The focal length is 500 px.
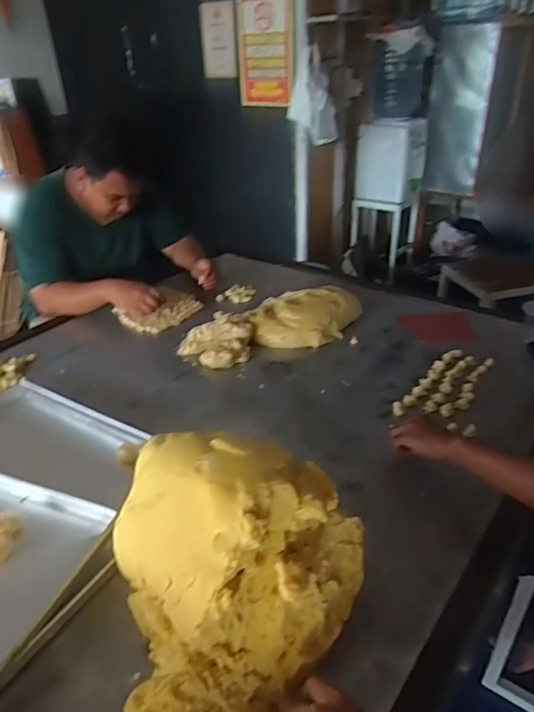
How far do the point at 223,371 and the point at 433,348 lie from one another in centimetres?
48.4

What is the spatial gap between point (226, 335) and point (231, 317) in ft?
0.220

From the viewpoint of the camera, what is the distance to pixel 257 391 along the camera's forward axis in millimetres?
1020

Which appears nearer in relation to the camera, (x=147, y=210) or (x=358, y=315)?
(x=358, y=315)

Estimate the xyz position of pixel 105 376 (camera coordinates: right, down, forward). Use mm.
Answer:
(-354, 45, 1092)

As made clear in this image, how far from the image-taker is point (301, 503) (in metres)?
0.558

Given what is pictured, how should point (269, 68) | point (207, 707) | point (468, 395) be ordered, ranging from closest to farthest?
point (207, 707) < point (468, 395) < point (269, 68)

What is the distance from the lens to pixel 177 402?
102.7 cm

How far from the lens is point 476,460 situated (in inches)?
27.38

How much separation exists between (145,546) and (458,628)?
901 millimetres

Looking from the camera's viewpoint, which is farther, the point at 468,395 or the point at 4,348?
the point at 4,348

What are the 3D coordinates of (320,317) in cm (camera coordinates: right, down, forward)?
(12.5, -9.2, 117.8)

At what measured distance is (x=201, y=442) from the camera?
60.0 cm

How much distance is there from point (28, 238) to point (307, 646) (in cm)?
133.6

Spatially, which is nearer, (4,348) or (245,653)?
(245,653)

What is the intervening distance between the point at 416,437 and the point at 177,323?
2.351 ft

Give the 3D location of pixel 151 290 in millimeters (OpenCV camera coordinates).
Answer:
(-295, -166, 1275)

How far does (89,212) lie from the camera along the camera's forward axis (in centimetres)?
143.2

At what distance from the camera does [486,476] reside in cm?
68.8

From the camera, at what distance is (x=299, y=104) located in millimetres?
2492

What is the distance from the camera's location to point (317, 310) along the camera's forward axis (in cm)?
118.4

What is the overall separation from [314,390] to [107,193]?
2.666 ft

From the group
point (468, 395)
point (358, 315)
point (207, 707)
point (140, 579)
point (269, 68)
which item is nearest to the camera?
point (207, 707)
